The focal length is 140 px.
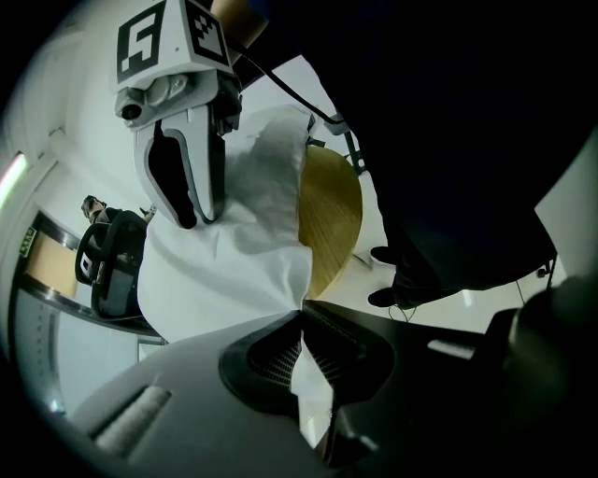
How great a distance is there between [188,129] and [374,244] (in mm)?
948

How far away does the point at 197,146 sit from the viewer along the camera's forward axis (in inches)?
3.12

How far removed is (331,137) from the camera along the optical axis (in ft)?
3.441

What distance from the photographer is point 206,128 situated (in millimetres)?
74

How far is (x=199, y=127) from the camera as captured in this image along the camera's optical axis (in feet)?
0.242

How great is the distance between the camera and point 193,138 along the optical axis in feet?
0.252

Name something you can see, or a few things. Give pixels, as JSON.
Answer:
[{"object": "cloth", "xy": [234, 271]}]

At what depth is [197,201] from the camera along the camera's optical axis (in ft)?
0.336

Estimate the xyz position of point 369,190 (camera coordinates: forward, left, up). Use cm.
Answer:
(99.9, -52.3, 34.0)

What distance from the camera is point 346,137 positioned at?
0.812 meters

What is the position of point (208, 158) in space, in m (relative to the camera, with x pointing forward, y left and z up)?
(0.084, 0.067, 0.056)

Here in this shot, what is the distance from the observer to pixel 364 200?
0.986 meters
